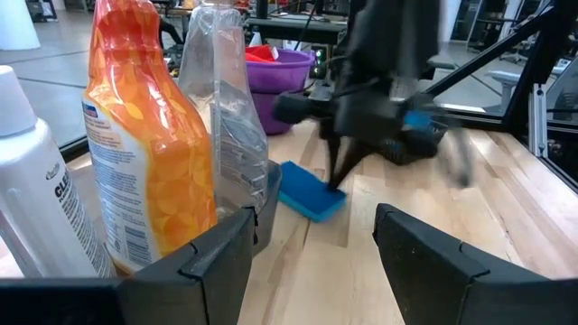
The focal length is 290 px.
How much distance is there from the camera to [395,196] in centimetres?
39.2

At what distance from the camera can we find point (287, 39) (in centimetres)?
113.7

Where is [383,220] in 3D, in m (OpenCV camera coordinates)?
(0.031, 0.019, 0.100)

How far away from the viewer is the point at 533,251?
1.024 ft

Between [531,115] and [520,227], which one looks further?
[531,115]

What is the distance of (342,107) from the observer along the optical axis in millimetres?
263

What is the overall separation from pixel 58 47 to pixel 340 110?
6541 mm

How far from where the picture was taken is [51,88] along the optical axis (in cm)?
332.5

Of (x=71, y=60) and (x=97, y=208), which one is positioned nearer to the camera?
(x=97, y=208)

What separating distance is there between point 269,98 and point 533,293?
1.555 ft

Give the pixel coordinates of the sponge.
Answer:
[310, 191]

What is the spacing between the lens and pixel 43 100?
298.3cm

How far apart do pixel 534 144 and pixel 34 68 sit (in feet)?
17.774

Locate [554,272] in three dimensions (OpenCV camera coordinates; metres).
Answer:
(0.262, 0.106, 0.288)

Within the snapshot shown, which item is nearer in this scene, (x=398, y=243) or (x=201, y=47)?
(x=398, y=243)

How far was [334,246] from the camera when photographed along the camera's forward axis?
30.5cm

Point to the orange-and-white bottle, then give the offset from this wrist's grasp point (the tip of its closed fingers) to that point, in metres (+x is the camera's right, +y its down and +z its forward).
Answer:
[144,135], offset (-0.104, -0.038, 0.078)

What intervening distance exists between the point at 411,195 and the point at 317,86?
0.443 meters

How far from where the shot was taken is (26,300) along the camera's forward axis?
0.117 feet
